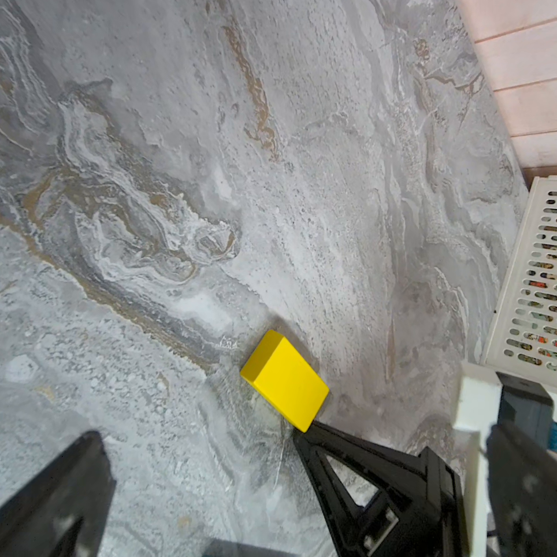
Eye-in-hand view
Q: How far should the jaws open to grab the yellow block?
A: ~3.0 cm.
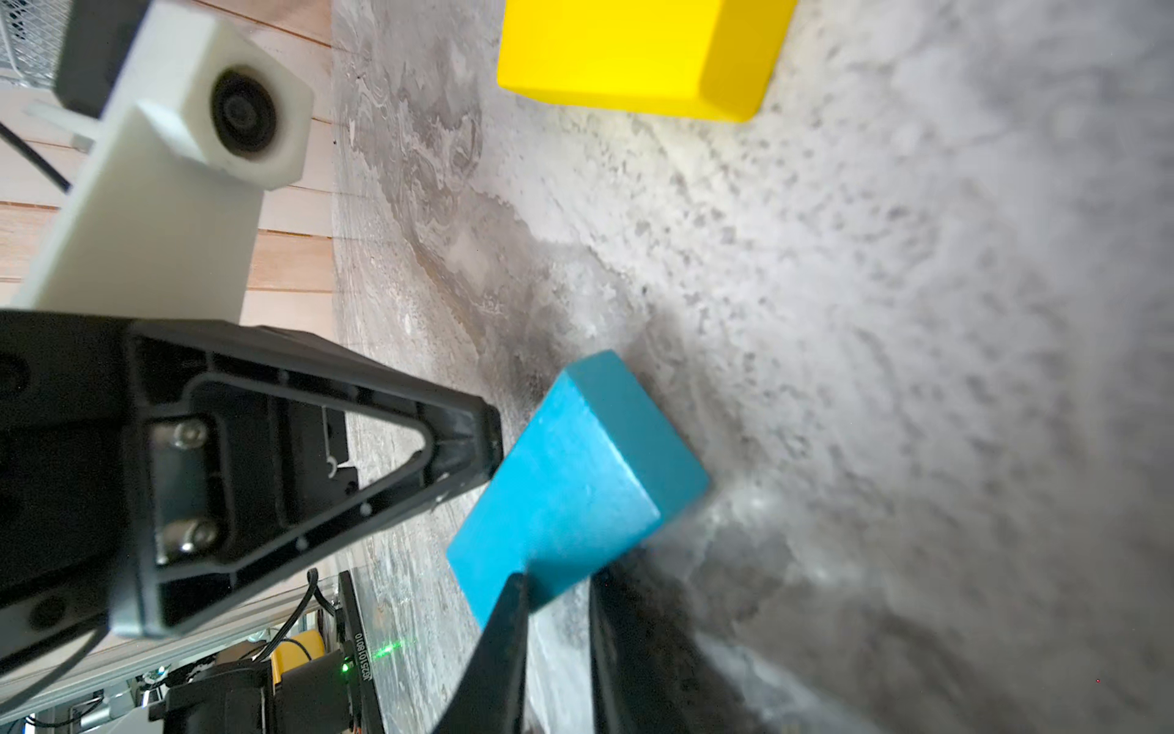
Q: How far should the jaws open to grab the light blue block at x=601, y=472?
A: ~2.8 cm.
